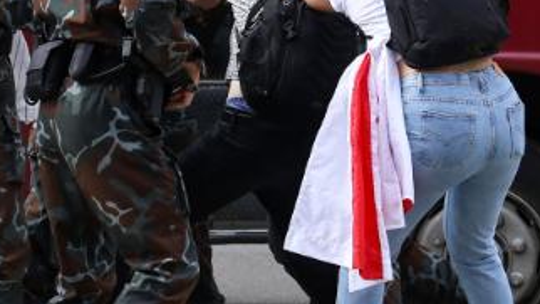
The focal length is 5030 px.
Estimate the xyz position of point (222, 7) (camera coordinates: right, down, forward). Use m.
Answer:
(-0.16, -0.47, 16.39)

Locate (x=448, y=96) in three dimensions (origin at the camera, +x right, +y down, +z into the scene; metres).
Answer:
(0.52, -0.16, 14.74)

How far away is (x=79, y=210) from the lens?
14305 millimetres

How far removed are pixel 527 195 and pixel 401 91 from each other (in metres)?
3.45

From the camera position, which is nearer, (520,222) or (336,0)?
(336,0)

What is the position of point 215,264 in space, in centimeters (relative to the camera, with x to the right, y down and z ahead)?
(-27, 57, 2530)

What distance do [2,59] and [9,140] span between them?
0.24m

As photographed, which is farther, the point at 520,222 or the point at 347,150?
the point at 520,222

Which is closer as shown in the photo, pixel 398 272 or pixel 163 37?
pixel 163 37

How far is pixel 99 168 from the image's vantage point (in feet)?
45.3

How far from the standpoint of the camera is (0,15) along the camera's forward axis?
47.7 ft

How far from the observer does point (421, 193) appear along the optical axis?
14.9 m

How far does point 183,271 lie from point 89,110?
52 centimetres

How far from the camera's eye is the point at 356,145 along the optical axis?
14.7m

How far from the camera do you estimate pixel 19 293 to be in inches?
591

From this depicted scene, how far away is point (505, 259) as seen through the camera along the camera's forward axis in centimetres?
1829

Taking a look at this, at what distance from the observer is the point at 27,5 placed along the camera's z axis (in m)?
14.7

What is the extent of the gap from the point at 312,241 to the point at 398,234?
0.26 m

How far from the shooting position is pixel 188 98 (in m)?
14.3

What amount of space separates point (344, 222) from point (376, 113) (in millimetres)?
354

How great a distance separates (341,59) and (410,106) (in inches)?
41.8
